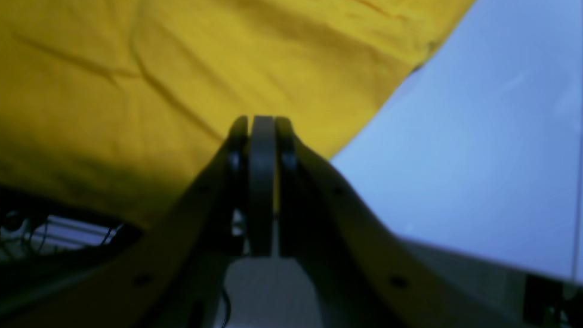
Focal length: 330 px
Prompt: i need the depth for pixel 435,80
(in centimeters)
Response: approx. 17.6cm

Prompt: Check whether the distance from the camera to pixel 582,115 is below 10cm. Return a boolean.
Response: false

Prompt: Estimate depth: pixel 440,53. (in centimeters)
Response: approx. 17.9cm

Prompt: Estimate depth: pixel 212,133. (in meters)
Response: approx. 0.139m

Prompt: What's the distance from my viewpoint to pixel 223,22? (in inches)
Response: approx. 5.8in

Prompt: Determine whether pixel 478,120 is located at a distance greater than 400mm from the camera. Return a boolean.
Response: false

